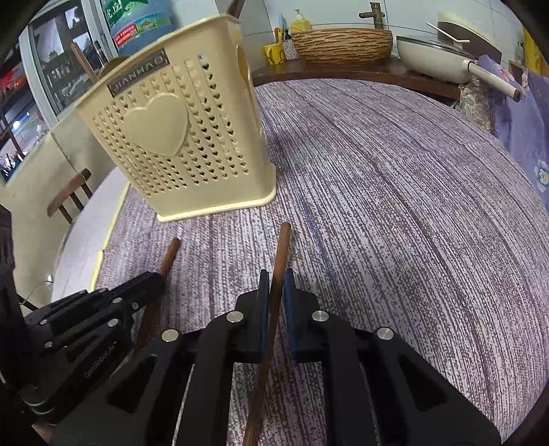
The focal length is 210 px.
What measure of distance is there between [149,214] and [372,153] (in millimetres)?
263

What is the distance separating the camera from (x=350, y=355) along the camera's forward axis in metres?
0.054

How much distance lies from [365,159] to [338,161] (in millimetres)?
29

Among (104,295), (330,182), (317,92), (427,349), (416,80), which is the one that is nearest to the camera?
(427,349)

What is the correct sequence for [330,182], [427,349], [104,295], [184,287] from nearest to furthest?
1. [427,349]
2. [104,295]
3. [184,287]
4. [330,182]

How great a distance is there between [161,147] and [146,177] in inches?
1.67

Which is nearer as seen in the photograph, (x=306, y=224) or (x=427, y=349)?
(x=427, y=349)

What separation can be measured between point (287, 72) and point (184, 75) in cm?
63.7

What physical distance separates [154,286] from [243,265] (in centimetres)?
7.2

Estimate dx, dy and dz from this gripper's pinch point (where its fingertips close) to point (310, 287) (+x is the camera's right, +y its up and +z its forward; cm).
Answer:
(2.2, -0.6, 0.1)

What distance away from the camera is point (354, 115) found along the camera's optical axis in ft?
0.879

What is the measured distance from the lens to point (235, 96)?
113 millimetres

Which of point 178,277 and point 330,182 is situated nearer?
point 178,277

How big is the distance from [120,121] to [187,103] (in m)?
0.059

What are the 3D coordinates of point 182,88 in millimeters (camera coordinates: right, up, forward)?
(-58, 83, 103)

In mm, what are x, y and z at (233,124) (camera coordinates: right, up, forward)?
(-27, 64, 128)

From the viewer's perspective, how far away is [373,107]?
0.280 m

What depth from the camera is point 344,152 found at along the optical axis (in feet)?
0.698

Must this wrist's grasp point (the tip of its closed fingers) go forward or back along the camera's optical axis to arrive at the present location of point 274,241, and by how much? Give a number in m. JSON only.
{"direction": "forward", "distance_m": 0.031}

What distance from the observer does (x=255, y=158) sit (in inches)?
6.10

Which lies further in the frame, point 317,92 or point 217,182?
point 317,92

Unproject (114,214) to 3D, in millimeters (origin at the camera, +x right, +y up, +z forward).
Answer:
(-236, 10, 245)

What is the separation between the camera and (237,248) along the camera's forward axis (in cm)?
16.3

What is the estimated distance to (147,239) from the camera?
0.194 metres

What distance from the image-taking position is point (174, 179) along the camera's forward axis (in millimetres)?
164

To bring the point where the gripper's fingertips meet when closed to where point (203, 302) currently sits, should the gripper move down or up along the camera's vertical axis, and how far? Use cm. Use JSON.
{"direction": "down", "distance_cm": 2.2}

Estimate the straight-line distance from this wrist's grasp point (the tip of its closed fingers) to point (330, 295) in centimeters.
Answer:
3.5
